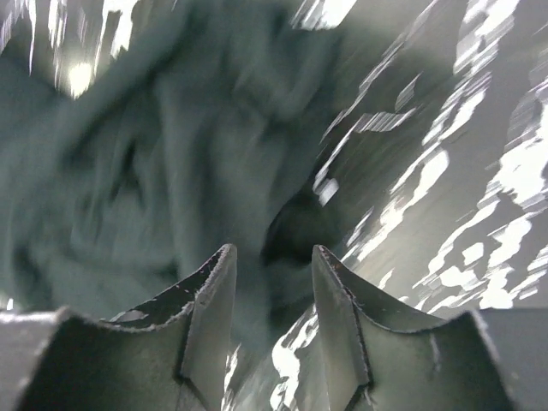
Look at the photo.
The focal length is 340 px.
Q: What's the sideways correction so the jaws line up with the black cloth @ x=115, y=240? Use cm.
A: left by 11 centimeters
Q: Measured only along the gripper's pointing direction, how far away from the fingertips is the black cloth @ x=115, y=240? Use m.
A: 0.05 meters
